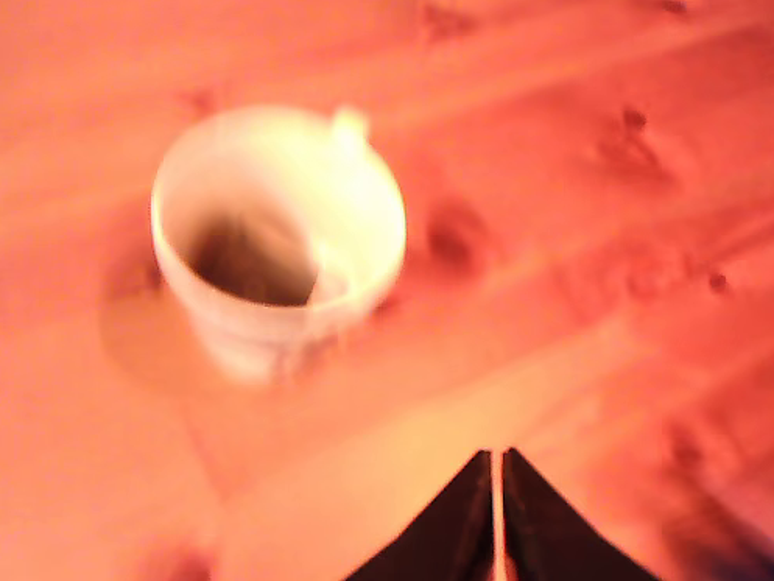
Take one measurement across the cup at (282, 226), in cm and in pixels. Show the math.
Real size: about 8.5 cm
Edge pixels: (168, 284), (391, 173)
Size in pixels = sqrt((391 - 168)^2 + (284 - 173)^2) = 249 px
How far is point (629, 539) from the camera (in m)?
0.31
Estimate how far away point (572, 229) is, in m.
0.37
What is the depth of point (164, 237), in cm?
22.4
